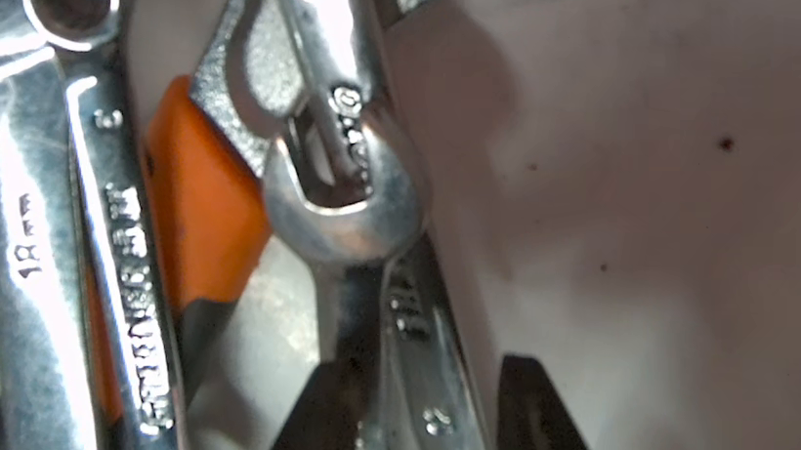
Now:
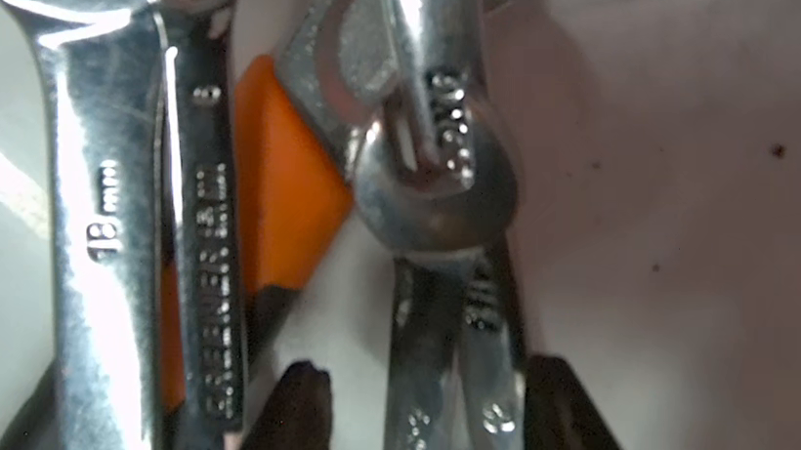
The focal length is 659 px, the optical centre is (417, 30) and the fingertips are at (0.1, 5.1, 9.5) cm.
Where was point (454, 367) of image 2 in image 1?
[393, 373]
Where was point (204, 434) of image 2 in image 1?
[147, 442]
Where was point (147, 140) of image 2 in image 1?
[61, 166]
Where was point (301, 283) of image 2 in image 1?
[232, 295]
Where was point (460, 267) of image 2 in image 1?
[380, 277]
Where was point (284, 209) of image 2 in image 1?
[205, 225]
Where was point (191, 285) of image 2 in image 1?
[117, 302]
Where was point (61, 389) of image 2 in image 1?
[5, 403]
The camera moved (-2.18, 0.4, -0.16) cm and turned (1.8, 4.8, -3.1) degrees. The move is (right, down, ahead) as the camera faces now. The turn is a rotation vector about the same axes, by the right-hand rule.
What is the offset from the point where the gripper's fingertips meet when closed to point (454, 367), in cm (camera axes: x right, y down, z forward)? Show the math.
Match in image 1: (393, 373)
Lens distortion: small
With the camera's turn undone = (393, 373) rotated by (-1.8, -4.8, 3.1) degrees = (317, 399)
Shift in x = 317 − 454 = -137 px
Pixels from centre = 317 − 417 = -100 px
Depth = (focal length × move right − pixels from centre × move ahead) ÷ shift = (659 × (-2.18) − (-100) × (-0.16)) ÷ (-137) = (-1436.62 − 16) ÷ (-137) = -1452.62 ÷ (-137) = 10.6 cm
Right of the camera ≈ 0.6 cm
Down from the camera ≈ 5.1 cm
From the fingertips = (right, down, depth) − fingertips = (0.6, 5.1, 10.6) − (0.1, 5.1, 9.5) = (0.5, 0.0, 1.1) cm
Between the fingers? maybe
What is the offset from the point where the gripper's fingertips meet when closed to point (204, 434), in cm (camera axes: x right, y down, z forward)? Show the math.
Match in image 1: (147, 442)
Lens distortion: small
With the camera's turn undone = (147, 442) rotated by (-1.8, -4.8, 3.1) degrees = (49, 471)
Shift in x = 49 − 204 = -155 px
Pixels from centre = 49 − 417 = -368 px
Depth = (focal length × move right − pixels from centre × move ahead) ÷ shift = (659 × (-2.18) − (-368) × (-0.16)) ÷ (-155) = (-1436.62 − 58.88) ÷ (-155) = -1495.5 ÷ (-155) = 9.6 cm
Right of the camera ≈ -3.1 cm
Down from the camera ≈ 5.6 cm
From the fingertips = (right, down, depth) − fingertips = (-3.1, 5.6, 9.6) − (0.1, 5.1, 9.5) = (-3.2, 0.5, 0.1) cm
Between the fingers? maybe
